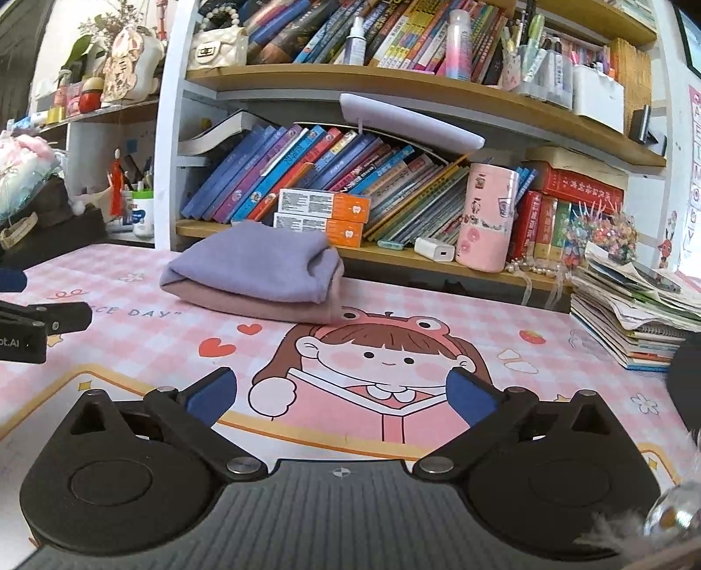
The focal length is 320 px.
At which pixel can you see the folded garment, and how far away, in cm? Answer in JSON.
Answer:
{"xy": [258, 272], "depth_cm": 32.4}

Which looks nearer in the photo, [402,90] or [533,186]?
[402,90]

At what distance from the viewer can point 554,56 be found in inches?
12.76

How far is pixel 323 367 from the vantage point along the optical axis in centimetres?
26.5

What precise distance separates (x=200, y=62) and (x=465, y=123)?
498mm

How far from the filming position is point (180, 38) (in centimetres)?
39.5

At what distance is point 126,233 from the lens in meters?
0.633

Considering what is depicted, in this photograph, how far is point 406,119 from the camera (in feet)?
1.308

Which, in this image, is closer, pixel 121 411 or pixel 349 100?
pixel 121 411

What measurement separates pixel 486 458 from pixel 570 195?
62.7 cm

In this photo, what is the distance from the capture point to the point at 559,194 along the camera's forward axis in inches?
19.46

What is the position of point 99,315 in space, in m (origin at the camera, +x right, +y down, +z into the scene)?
(-0.262, 0.025, 0.288)

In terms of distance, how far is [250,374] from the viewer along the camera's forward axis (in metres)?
0.244

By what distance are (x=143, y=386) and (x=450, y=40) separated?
0.617m

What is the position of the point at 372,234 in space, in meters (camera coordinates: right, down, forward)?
(0.058, -0.099, 0.555)

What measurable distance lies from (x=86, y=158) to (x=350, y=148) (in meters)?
0.722

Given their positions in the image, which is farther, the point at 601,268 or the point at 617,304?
the point at 601,268

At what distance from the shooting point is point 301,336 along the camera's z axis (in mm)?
313

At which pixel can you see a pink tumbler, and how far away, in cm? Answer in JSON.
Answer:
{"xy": [486, 215], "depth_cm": 44.0}
